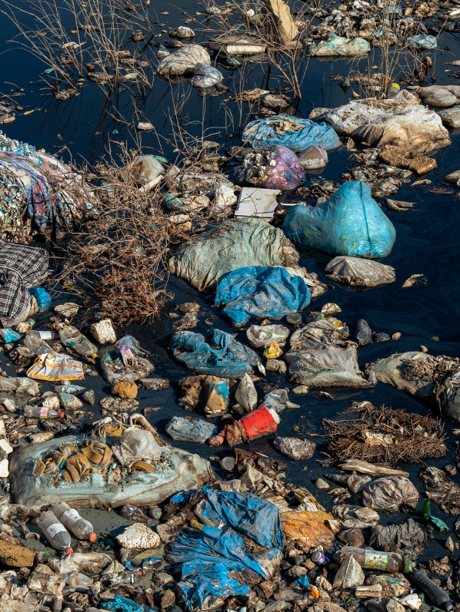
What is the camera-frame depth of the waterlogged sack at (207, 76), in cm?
814.8
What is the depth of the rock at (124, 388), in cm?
430.5
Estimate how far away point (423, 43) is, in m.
8.758
